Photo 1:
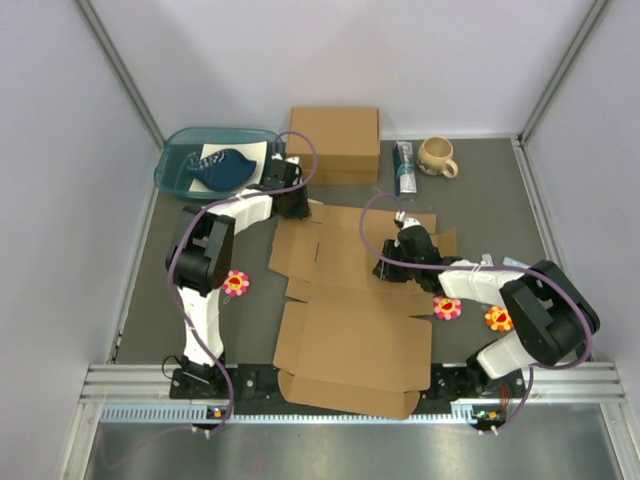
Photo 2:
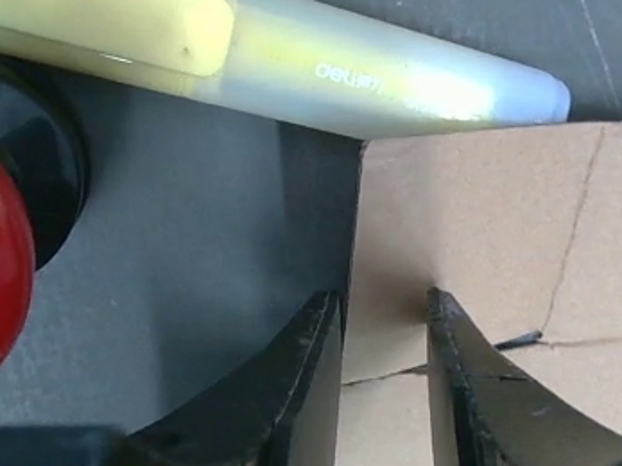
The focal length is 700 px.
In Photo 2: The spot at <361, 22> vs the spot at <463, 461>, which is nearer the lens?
The spot at <463, 461>
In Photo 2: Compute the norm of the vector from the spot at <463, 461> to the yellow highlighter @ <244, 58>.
7.7 centimeters
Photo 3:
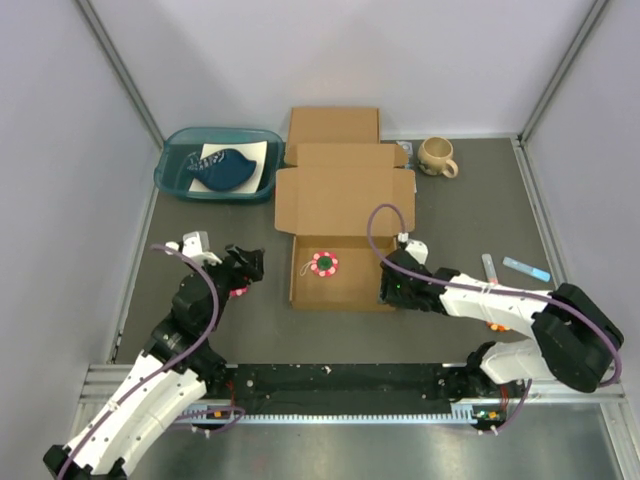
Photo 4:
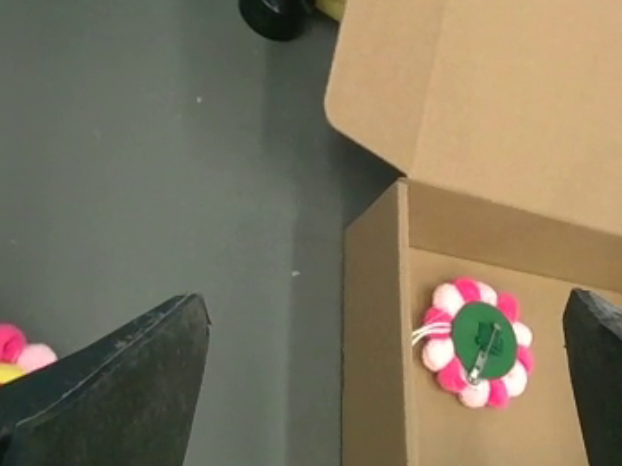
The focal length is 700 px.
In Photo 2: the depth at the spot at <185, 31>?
12.0 centimeters
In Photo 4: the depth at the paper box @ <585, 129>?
36.7 centimeters
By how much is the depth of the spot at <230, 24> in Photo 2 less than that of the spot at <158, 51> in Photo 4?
25.9 centimeters
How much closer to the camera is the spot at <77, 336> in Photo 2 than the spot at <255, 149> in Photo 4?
23.2 centimeters
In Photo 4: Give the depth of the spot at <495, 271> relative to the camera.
41.3 centimeters
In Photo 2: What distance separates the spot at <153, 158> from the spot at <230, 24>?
3.3 centimeters
